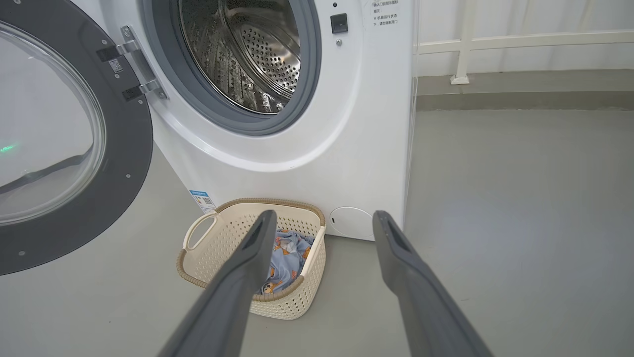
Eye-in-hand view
Operator: Looking at this photo, what's the depth of point (x=364, y=76)? No need to be exact.
Robot: The camera is 33 cm from point (x=364, y=76).
Operator: Looking at this photo, what's the depth of the basket located at (x=213, y=243)? No need to be exact.
Robot: The camera is 55 cm from the basket located at (x=213, y=243).
Operator: Looking at this photo, what's the depth of the clothes located at (x=290, y=252)? No need to be exact.
Robot: The camera is 50 cm from the clothes located at (x=290, y=252).
Operator: Looking at this photo, what's the depth of the white railing located at (x=465, y=44)? No need to be exact.
Robot: The camera is 90 cm from the white railing located at (x=465, y=44).
Operator: Looking at this photo, what's the depth of point (x=154, y=316)? No need to be exact.
Robot: The camera is 54 cm from point (x=154, y=316).
Operator: Looking at this photo, what's the depth of point (x=66, y=186)? No need to be exact.
Robot: The camera is 40 cm from point (x=66, y=186).
Operator: Find the depth of point (x=554, y=324). No need to be exact.
Robot: It's roughly 38 cm from the lens.
